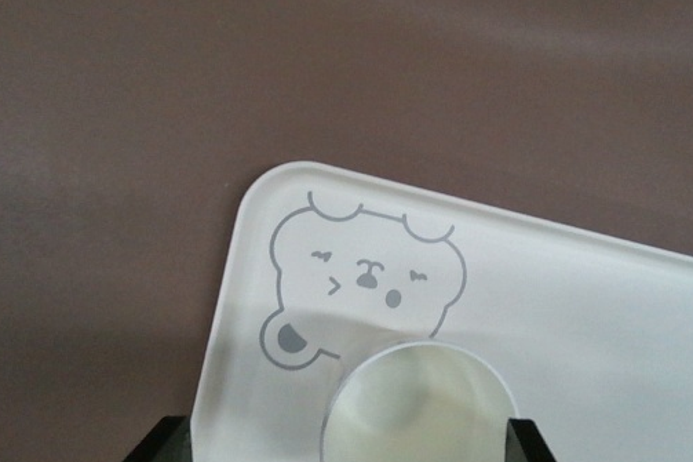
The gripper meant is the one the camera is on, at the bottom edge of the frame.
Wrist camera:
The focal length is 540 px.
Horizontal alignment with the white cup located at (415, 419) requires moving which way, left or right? right
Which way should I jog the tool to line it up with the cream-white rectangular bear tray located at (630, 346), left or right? right
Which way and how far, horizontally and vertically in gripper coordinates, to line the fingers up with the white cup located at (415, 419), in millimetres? 28 right; 38 down
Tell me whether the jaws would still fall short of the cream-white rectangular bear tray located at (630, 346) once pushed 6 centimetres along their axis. yes
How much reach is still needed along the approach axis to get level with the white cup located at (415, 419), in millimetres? 111
